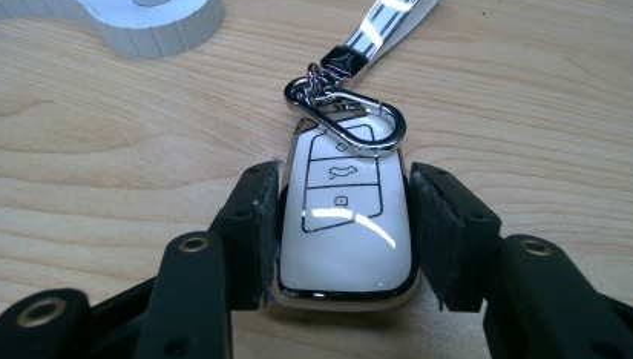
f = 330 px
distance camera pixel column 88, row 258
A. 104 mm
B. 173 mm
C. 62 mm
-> A
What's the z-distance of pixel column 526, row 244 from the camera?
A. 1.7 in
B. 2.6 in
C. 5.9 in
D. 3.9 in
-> B
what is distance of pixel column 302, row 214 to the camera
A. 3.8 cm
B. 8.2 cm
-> B
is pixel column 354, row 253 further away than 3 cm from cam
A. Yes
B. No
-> A
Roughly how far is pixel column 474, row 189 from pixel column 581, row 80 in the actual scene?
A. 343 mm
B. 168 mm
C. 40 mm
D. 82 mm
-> D
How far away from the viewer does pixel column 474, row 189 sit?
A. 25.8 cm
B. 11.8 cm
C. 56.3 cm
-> B
